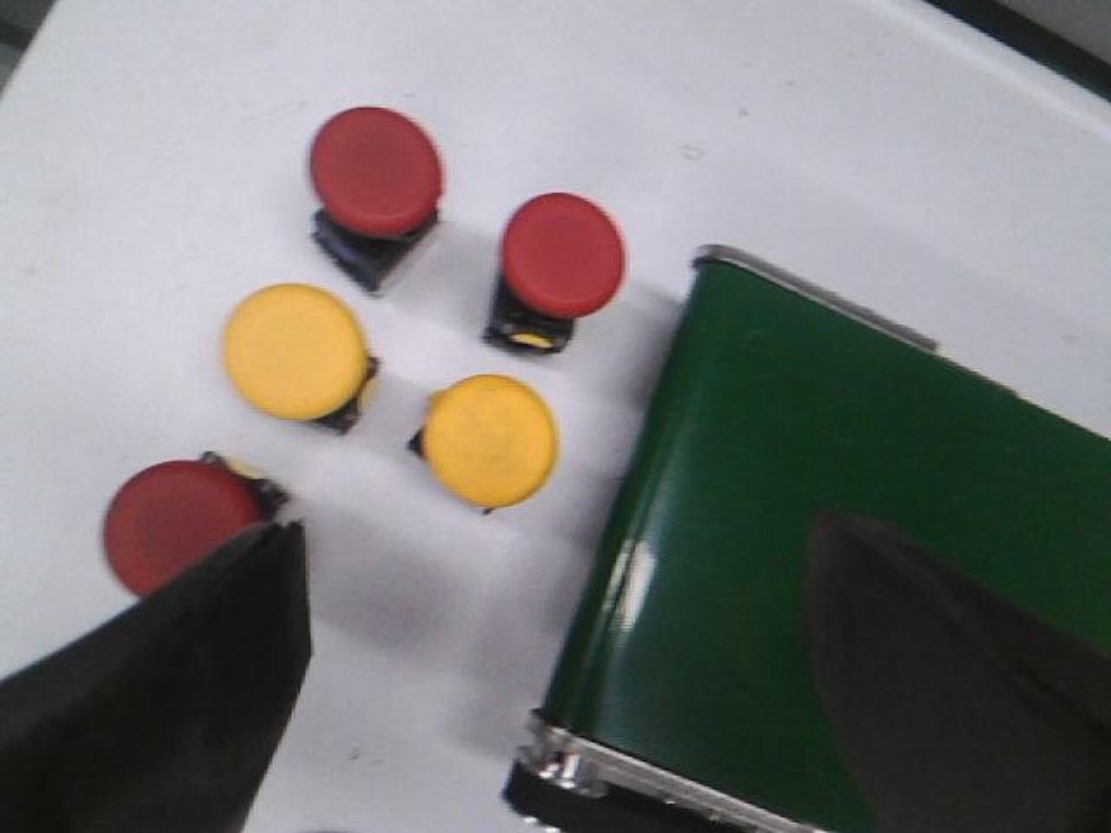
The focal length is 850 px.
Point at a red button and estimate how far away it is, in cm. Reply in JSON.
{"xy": [375, 169], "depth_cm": 24.3}
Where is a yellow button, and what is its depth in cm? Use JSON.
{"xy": [492, 438], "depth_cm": 23.8}
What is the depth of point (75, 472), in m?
0.284
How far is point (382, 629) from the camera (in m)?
0.296
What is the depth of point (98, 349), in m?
0.291
